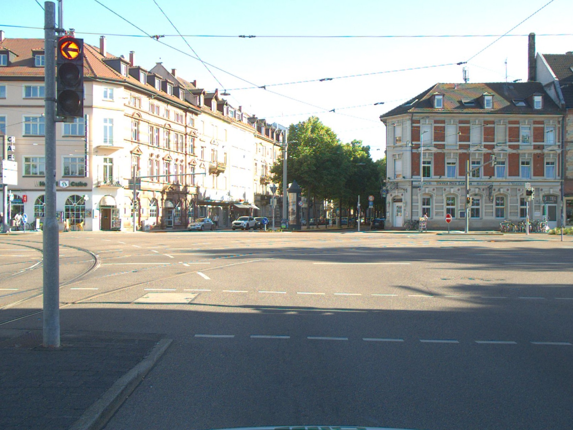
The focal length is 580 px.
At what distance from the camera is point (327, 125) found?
70.3m

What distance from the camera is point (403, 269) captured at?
15182 mm

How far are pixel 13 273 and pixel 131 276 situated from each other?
3.31m

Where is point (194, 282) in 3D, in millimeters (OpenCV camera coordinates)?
(-1866, 1303, 11699)

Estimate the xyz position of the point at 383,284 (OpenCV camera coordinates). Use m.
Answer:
(2.06, 1.40, 12.29)

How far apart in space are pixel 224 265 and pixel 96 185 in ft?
148

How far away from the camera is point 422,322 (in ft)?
26.9

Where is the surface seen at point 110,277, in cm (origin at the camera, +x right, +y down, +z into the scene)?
(-388, 131, 1275)

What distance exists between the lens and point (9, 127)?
57.1 m

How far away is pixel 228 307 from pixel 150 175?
58.4 meters

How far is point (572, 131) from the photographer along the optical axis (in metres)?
58.0

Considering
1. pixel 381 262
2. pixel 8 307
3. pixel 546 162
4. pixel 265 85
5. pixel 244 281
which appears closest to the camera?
pixel 8 307

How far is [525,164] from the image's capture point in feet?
191

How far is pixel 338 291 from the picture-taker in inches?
438

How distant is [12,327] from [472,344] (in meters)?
5.62

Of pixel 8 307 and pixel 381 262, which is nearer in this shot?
pixel 8 307

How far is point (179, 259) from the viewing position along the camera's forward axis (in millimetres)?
17387

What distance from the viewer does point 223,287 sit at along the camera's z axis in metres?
11.1

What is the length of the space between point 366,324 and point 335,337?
853 millimetres

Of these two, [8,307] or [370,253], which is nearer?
[8,307]

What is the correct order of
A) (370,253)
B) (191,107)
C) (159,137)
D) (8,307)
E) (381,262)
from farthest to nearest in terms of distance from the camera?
(191,107), (159,137), (370,253), (381,262), (8,307)

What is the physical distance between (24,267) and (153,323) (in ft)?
30.0

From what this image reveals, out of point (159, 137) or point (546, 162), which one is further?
point (159, 137)
